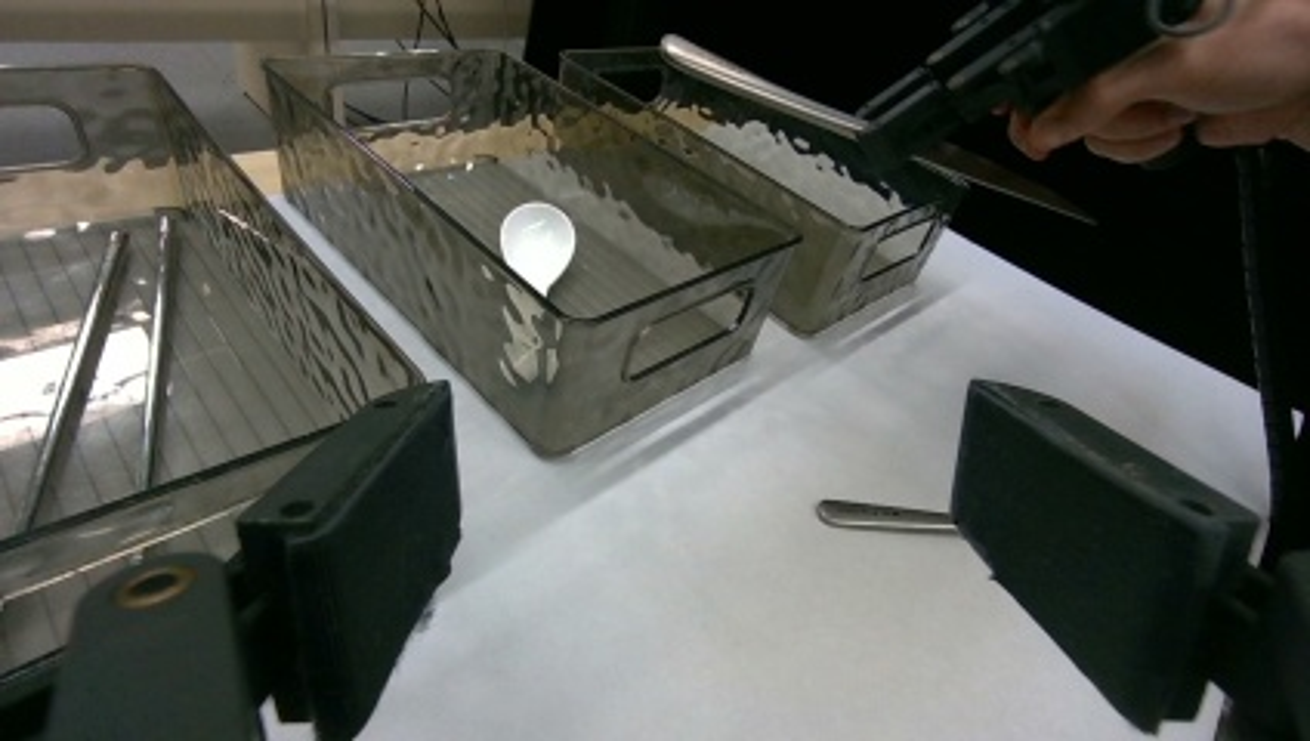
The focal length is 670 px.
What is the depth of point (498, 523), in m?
0.259
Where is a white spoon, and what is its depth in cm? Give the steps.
Location: (536, 245)
Edge pixels: (506, 216), (566, 264)
Span in pixels = sqrt((566 - 506)^2 + (264 - 216)^2) = 77 px
Physical span ≈ 4.6 cm
Distance = focal length * physical span / span in pixels = 670 * 4.6 / 77 = 40.0 cm
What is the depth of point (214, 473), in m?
0.161
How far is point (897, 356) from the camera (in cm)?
41.3
